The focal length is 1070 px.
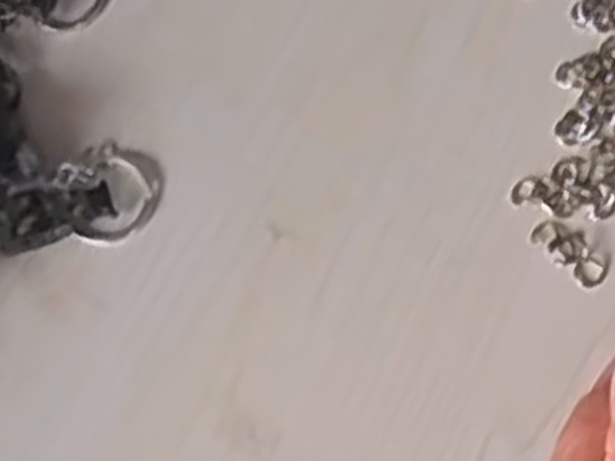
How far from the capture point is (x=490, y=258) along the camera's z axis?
27.7cm

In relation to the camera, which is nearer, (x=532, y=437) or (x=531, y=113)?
(x=532, y=437)

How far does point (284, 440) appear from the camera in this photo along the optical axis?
0.273 m

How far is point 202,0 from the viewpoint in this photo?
0.321m

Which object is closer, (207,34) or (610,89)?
(610,89)

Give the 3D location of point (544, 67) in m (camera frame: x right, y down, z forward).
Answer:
(0.065, -0.045, 0.291)

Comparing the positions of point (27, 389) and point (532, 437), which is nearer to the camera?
point (532, 437)

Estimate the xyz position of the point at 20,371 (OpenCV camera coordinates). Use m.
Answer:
(-0.073, 0.036, 0.293)

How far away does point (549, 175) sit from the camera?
281 millimetres

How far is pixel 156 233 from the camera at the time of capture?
11.76 inches

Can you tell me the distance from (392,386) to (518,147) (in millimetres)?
72

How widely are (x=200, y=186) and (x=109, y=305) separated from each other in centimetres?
4.0

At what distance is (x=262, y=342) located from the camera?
0.281 m

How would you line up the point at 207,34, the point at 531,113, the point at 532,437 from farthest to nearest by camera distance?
1. the point at 207,34
2. the point at 531,113
3. the point at 532,437

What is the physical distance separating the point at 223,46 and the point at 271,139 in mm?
34

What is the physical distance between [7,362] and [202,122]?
81 mm

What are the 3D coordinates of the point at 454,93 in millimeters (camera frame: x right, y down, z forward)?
(41, -38, 295)

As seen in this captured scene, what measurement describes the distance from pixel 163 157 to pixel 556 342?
119mm

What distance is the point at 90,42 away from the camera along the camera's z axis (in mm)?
321

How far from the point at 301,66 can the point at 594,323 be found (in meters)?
0.110

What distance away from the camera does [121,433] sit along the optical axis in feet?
0.920

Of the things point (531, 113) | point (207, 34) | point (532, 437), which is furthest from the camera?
point (207, 34)

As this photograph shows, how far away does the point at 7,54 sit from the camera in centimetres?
32.2
